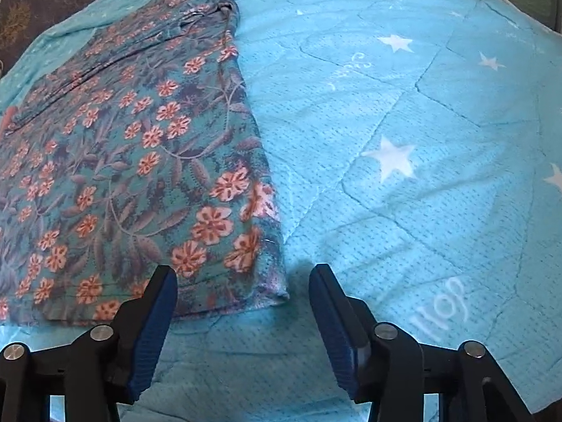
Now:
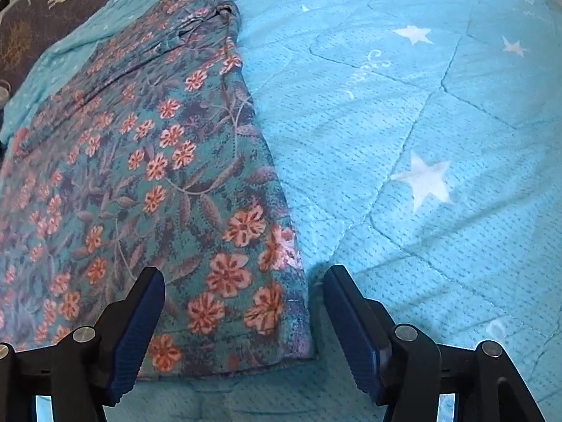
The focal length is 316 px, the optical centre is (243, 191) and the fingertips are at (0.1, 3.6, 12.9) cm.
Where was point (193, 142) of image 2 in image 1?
[188, 117]
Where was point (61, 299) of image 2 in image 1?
[48, 252]
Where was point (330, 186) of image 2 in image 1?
[308, 157]
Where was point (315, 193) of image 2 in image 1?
[294, 162]
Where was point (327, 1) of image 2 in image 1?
[321, 8]
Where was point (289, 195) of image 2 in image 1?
[271, 162]
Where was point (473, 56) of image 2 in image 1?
[448, 65]
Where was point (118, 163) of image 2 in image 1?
[114, 133]
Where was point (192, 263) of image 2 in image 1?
[180, 215]
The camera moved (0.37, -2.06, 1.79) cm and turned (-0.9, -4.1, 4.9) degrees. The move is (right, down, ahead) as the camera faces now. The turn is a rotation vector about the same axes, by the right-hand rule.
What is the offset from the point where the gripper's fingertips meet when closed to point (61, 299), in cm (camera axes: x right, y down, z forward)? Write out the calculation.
In image 1: (48, 252)
Lens distortion: too large to triangulate
Depth by eye ≈ 17.1 cm
Right of the camera ≈ -11.8 cm
Down from the camera ≈ 6.9 cm
Offset = (right, down, depth) - fingertips = (-11.8, 6.9, 17.1) - (0.1, 3.6, 12.9) = (-11.9, 3.3, 4.2) cm
Between the fingers? no
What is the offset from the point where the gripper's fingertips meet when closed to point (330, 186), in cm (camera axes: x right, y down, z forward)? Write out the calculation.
In image 1: (308, 157)
Lens distortion: small
Without the rotation = (308, 157) rotated by (0.9, 4.1, -4.9) degrees = (329, 145)
Disparity in y = 145 - 186 = -41 px
Pixels from centre = 145 - 191 = -46 px
Depth = (focal length * move down - pixels from centre * move ahead) / disparity = (316 * (-2.06) - (-46) * 1.79) / (-41) = (-650.96 - (-82.34)) / (-41) = -568.62 / (-41) = 13.9 cm
Right of the camera = (x - centre x) * depth / focal length = (330 - 243) * 13.9 / 316 = 3.8 cm
Down from the camera = (y - centre y) * depth / focal length = (186 - 191) * 13.9 / 316 = -0.2 cm
Offset = (right, down, depth) - fingertips = (3.8, -0.2, 13.9) - (0.1, 3.6, 12.9) = (3.7, -3.8, 1.0) cm
Between the fingers? no
